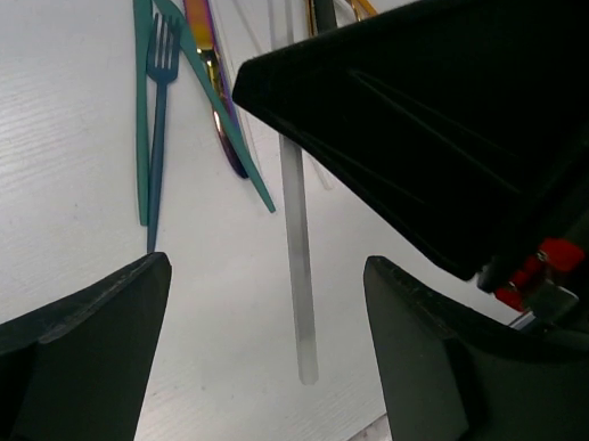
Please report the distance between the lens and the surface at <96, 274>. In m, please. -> Approx. 0.30 metres.
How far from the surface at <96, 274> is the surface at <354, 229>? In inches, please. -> Approx. 8 inches.
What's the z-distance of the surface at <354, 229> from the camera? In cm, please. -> Approx. 38 centimetres.
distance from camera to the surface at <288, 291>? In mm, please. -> Approx. 360 millimetres.
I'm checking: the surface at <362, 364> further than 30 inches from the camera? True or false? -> False.
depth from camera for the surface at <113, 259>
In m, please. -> Approx. 0.31 metres.
